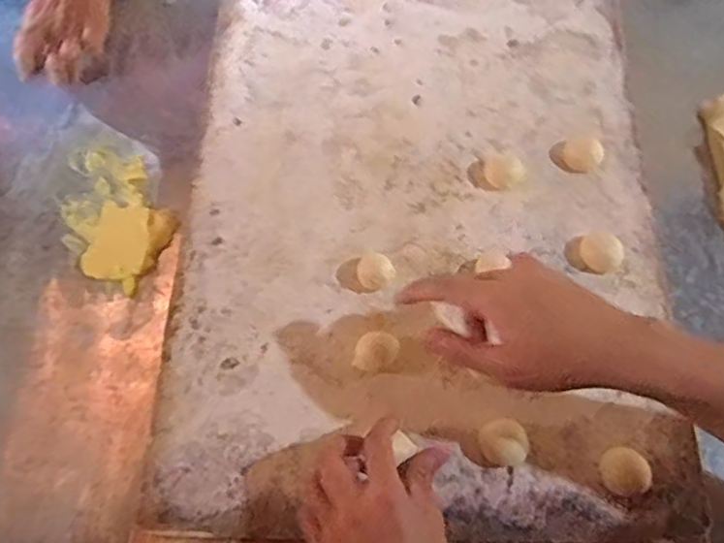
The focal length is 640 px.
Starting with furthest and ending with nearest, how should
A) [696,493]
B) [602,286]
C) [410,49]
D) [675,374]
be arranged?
[410,49] > [602,286] > [696,493] > [675,374]

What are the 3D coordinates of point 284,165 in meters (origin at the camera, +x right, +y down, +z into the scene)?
(-0.074, -0.101, 0.612)

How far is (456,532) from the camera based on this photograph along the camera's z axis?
46.6cm

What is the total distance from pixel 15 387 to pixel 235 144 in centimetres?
29.7

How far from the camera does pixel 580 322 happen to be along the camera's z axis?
1.292 feet

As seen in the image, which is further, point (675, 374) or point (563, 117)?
point (563, 117)

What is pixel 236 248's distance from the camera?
0.577 metres

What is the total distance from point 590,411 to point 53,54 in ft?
2.086

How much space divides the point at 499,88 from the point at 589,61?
0.099 m

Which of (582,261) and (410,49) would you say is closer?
(582,261)

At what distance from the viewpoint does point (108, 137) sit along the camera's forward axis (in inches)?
27.25

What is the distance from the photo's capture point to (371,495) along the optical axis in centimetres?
42.8

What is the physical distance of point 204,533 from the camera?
18.72 inches

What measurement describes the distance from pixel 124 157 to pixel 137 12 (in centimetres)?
21.8

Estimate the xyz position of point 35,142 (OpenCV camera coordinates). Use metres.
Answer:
(-0.348, -0.138, 0.693)

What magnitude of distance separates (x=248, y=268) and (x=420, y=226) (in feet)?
0.515

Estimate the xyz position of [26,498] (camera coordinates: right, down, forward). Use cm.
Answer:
(-27.9, 18.9, 54.1)

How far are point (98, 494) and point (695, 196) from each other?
1.999 ft

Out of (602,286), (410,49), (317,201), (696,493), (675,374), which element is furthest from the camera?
(410,49)

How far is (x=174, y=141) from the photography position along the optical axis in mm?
692

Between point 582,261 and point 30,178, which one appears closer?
point 582,261

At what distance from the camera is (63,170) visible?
657 mm

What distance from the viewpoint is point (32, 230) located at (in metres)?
0.650
